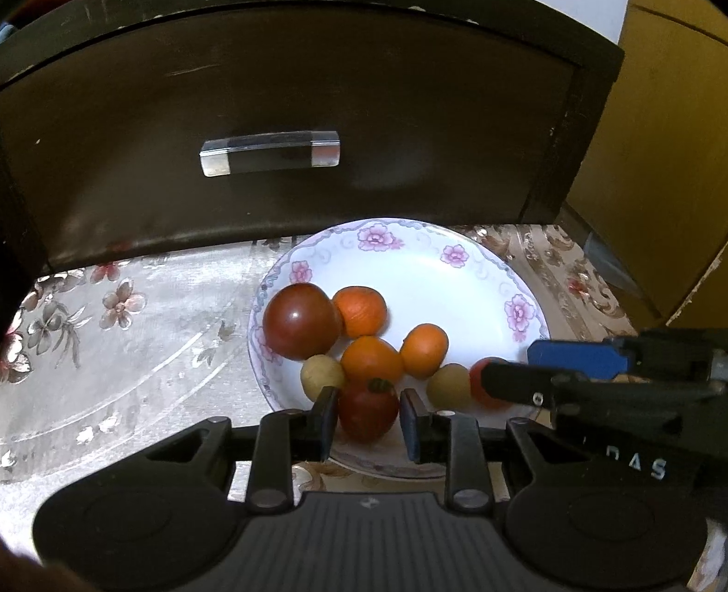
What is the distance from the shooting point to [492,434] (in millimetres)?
94

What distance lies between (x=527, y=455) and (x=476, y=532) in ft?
0.103

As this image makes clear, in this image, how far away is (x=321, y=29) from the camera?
15.7cm

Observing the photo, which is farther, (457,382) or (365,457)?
(457,382)

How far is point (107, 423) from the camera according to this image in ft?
0.525

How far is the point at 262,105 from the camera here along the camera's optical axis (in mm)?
187

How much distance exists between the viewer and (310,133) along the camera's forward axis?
20.5cm

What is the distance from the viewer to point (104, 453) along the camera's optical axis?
0.483ft

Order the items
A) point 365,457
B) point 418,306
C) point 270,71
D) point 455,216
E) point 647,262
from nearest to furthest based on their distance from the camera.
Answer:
1. point 365,457
2. point 270,71
3. point 418,306
4. point 455,216
5. point 647,262

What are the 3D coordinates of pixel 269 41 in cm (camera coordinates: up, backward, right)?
(15.0, -15.6, -5.5)

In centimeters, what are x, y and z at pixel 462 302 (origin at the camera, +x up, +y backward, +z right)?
(-0.4, -23.5, 6.9)

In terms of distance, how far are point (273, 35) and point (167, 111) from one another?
81 mm

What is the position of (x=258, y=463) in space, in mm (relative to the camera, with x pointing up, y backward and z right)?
(-39, -71, -25)

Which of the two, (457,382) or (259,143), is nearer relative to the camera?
(457,382)

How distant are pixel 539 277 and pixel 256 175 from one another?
242 mm

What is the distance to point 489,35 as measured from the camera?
0.169 metres

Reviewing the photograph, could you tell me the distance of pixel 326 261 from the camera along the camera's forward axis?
237 mm

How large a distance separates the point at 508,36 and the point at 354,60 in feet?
0.353

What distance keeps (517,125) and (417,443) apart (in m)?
0.243

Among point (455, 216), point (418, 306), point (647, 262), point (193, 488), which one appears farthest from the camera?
point (647, 262)

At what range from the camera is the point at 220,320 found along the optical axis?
0.716 feet

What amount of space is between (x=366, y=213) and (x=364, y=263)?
0.157 feet

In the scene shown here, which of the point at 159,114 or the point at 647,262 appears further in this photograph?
the point at 647,262
